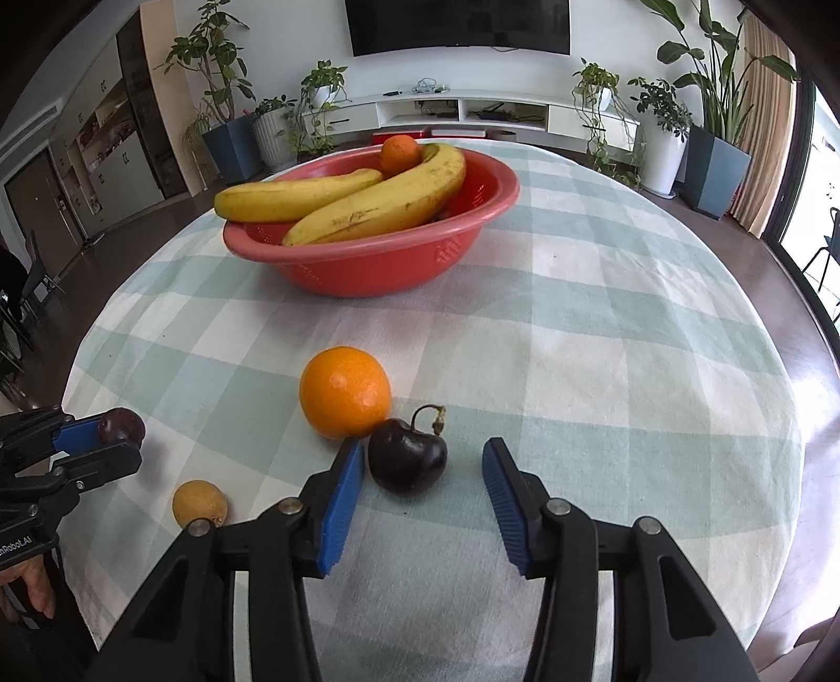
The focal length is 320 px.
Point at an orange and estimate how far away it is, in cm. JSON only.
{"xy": [345, 391], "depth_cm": 11.8}
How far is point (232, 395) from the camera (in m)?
0.159
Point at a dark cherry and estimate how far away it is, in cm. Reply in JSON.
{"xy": [407, 457], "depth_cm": 11.1}
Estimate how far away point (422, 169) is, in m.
0.174
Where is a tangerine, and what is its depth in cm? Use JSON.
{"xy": [400, 152], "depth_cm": 20.9}
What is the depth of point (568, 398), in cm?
14.0
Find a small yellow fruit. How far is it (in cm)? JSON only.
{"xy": [200, 504], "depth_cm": 10.2}
